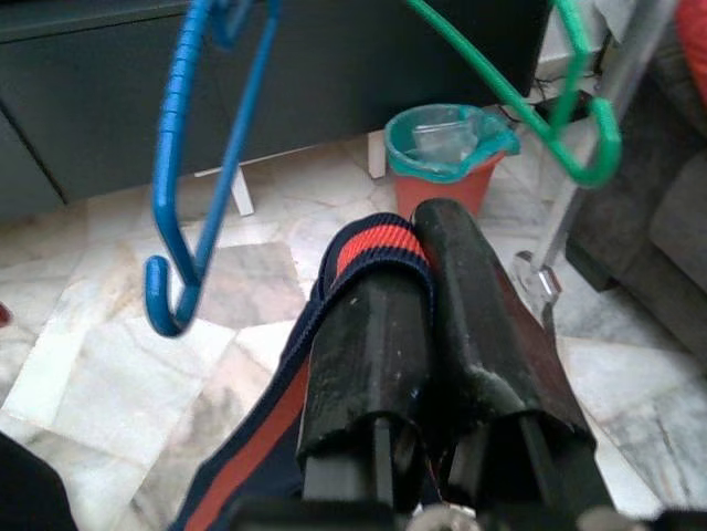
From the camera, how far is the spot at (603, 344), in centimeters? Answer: 90.7 cm
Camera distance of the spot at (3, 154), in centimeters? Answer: 85.0 cm
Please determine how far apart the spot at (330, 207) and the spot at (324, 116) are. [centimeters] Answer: 28.8 cm
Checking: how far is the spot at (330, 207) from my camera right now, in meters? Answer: 1.239 m
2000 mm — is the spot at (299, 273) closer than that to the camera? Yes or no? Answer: yes
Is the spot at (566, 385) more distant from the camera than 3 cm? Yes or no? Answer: yes
